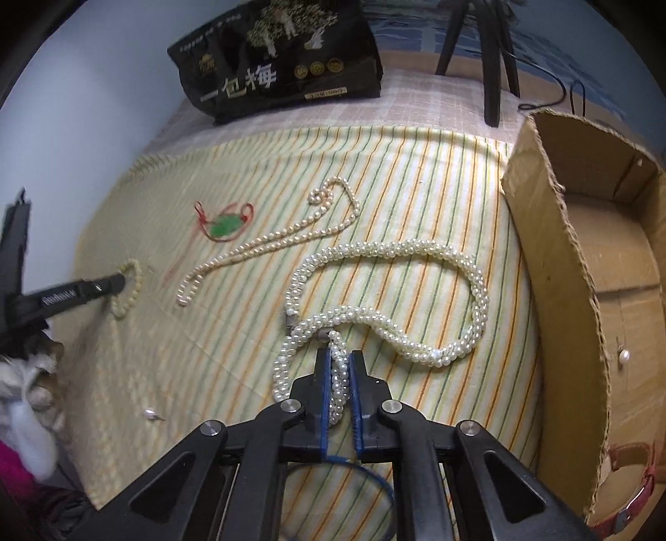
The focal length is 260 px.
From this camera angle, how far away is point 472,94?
0.630ft

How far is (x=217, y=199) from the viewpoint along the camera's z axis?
7.72 inches

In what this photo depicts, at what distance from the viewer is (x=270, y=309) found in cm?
14.5

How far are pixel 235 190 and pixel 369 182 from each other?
0.369ft

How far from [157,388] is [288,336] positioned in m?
0.117

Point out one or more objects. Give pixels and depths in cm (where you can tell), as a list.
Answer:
- black printed bag (283, 62)
- thin pearl strand (283, 241)
- blue bangle (377, 480)
- cardboard box (553, 300): 8.1 cm
- thick twisted pearl necklace (421, 249)

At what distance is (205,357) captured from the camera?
0.475ft

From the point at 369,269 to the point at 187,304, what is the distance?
12.9 cm

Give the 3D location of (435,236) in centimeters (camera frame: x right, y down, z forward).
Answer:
(5.8, -3.0, 13.8)

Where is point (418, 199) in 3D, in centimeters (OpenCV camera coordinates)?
(5.3, -5.7, 14.9)

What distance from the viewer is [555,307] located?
80mm

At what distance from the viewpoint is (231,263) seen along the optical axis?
0.166m

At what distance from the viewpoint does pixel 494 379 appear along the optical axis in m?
0.102

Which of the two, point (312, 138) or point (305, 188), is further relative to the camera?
point (312, 138)

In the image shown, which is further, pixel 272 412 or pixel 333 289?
pixel 333 289

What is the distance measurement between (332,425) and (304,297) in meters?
0.071

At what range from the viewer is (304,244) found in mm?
158

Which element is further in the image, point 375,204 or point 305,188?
point 305,188
